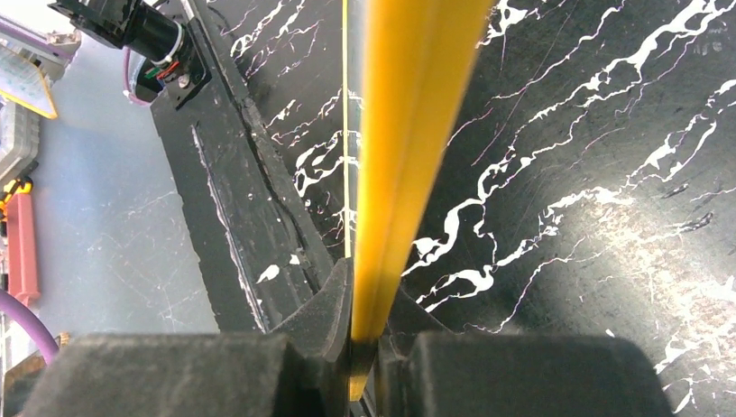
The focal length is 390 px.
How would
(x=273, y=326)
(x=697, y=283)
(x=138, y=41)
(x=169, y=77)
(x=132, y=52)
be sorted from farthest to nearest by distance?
(x=132, y=52) > (x=169, y=77) > (x=138, y=41) > (x=273, y=326) > (x=697, y=283)

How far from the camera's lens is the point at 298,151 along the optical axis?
1.300 ft

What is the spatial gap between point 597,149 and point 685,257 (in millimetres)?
83

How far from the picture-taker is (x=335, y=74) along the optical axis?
39.3cm

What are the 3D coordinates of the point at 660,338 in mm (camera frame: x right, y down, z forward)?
(170, 76, 223)

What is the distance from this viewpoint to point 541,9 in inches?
11.83

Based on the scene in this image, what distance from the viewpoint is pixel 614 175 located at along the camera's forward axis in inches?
9.93

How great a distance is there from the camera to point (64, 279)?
0.582m

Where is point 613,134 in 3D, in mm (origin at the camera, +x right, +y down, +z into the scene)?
(163, -49, 258)

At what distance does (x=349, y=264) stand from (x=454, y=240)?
0.177m

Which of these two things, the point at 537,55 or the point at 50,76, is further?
the point at 50,76

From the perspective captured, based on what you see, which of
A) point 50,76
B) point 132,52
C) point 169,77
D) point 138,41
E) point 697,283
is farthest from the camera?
point 50,76

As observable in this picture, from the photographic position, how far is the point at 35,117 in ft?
2.413

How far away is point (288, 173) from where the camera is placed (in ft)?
1.303

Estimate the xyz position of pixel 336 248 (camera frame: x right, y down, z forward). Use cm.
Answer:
(-2.8, 3.6, 34.8)

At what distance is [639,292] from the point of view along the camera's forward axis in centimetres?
23.3

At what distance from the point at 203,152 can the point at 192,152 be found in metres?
0.021

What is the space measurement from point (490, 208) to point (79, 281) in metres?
0.583

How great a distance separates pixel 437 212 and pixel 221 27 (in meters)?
0.399

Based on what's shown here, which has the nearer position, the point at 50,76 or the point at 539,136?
the point at 539,136

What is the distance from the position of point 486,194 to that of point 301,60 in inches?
10.02

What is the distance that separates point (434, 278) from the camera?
0.298 m

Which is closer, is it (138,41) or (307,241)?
(307,241)
